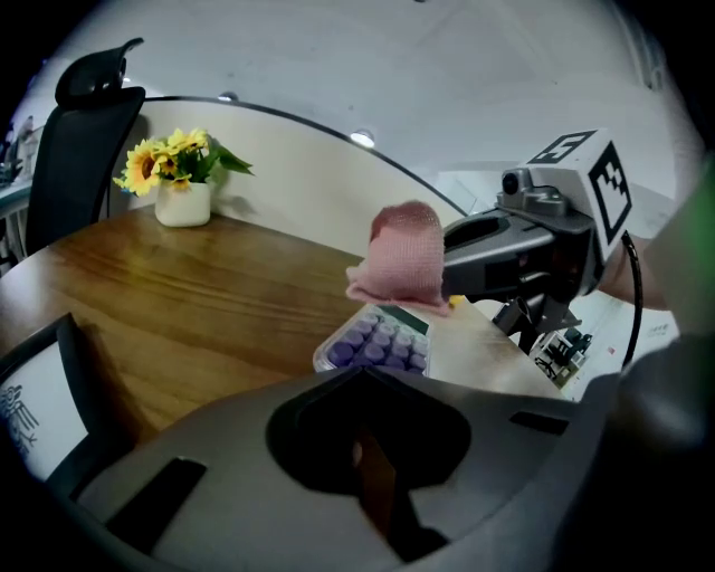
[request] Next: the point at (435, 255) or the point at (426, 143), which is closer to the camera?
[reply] The point at (435, 255) is closest.
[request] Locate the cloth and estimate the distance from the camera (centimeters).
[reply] (401, 259), 9 centimeters
